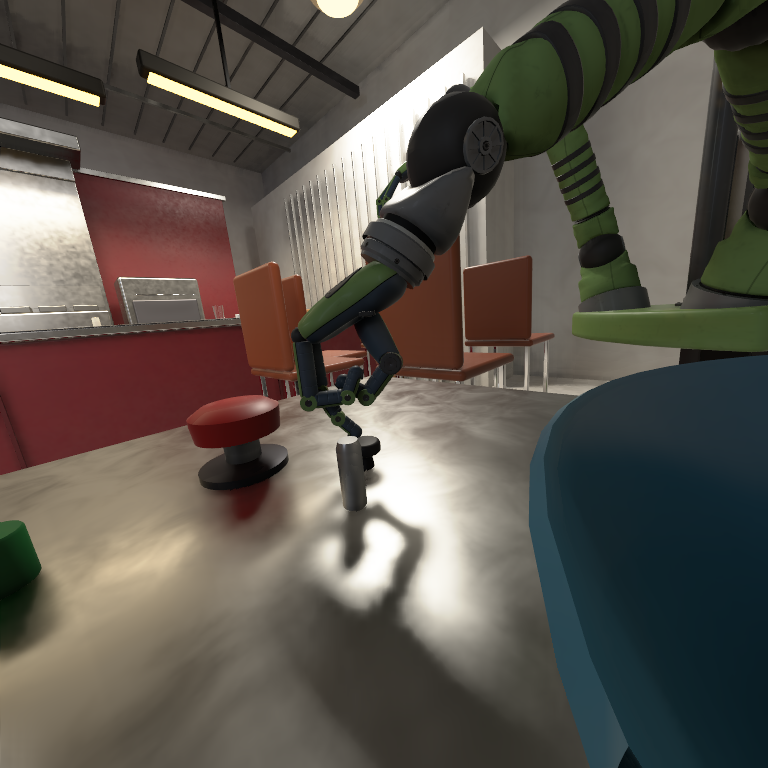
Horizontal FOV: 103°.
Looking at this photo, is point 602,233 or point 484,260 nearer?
point 602,233

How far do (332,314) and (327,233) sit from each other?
5.56m

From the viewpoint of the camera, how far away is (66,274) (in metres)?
3.83

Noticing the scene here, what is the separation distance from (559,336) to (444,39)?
4.19 m

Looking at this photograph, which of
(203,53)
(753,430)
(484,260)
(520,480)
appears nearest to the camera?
(753,430)

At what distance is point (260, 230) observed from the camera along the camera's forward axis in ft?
21.88

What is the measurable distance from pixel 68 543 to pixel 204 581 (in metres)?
0.14

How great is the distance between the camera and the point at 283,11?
3.80m

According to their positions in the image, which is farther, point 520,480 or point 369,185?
point 369,185

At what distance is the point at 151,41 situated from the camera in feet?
13.21

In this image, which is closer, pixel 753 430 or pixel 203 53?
pixel 753 430

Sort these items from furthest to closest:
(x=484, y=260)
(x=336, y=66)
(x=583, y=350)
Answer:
(x=336, y=66) > (x=583, y=350) > (x=484, y=260)

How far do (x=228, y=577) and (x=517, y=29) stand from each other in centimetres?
548.7

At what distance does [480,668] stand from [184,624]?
0.15m

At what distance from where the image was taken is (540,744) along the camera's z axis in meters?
0.10

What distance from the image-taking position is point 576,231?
939 mm

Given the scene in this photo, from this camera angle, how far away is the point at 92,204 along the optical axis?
409.5 centimetres

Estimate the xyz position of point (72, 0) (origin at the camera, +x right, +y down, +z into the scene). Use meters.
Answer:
(-3.567, -4.391, 3.465)

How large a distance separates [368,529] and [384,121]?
5.08m

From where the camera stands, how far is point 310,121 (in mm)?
5899

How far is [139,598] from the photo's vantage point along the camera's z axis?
0.18 meters

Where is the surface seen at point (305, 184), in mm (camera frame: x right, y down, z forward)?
(-1366, -3472, 5267)

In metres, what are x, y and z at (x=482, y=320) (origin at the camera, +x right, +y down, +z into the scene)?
(0.590, -0.380, 1.811)
